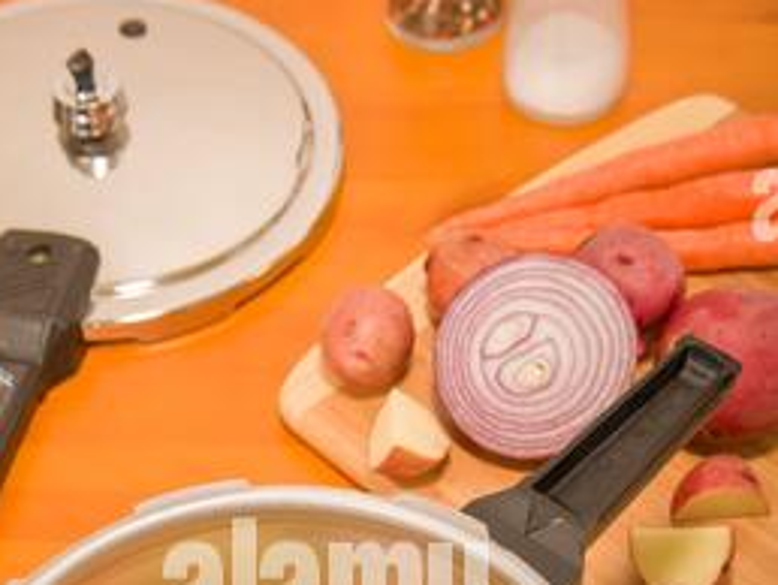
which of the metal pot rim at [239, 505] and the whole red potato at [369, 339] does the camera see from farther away The whole red potato is the more distant one.
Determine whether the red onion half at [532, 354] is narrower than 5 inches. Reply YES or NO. YES
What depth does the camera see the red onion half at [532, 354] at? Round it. 47 inches.
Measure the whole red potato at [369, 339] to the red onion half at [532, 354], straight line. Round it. They're about 3 inches apart.
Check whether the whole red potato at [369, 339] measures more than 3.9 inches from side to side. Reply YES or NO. NO
